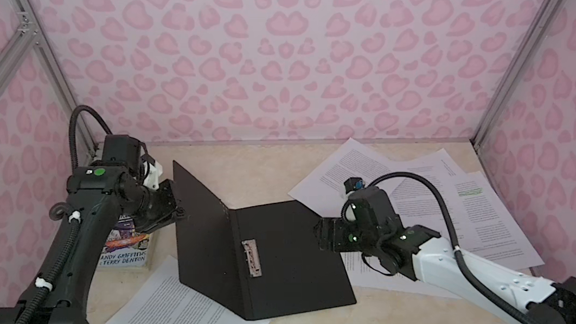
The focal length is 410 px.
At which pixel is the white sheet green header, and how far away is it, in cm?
(494, 232), 103.0 cm
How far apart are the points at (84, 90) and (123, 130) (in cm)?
16.4
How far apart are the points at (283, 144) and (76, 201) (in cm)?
76.6
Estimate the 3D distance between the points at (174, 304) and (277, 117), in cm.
59.9
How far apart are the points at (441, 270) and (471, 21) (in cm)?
69.6
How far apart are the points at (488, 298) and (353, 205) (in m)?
0.279
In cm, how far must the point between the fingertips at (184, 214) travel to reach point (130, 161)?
19.5
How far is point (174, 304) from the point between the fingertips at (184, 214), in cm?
22.7
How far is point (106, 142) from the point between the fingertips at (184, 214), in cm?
23.7
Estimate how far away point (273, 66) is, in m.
1.075
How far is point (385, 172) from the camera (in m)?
1.156
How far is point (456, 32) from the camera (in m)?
1.001
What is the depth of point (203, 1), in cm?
94.2
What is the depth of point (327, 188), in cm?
112.1
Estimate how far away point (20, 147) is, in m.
0.948
